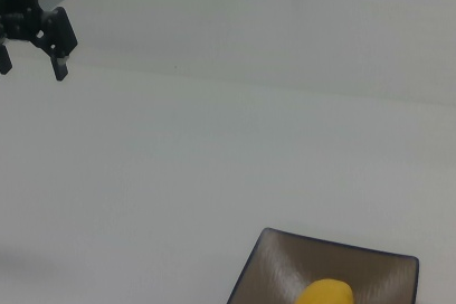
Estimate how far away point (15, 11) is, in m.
0.851
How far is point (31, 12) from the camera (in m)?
0.866
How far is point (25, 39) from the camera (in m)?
0.898
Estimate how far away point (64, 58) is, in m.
0.911
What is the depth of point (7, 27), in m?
0.896
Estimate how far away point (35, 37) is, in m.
0.881
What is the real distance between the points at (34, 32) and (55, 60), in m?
0.047
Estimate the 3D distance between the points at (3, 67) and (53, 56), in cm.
9.9
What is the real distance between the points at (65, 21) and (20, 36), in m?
0.067
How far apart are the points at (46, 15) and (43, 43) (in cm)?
4.0
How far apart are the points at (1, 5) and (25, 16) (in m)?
0.039
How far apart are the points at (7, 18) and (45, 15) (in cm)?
5.7
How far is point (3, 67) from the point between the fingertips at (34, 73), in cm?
4.5
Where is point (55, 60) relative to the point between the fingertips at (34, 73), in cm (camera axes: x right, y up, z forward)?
3.6, 1.4, -4.5
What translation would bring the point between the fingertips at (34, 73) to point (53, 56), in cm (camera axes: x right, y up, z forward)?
3.5, 1.9, -5.3
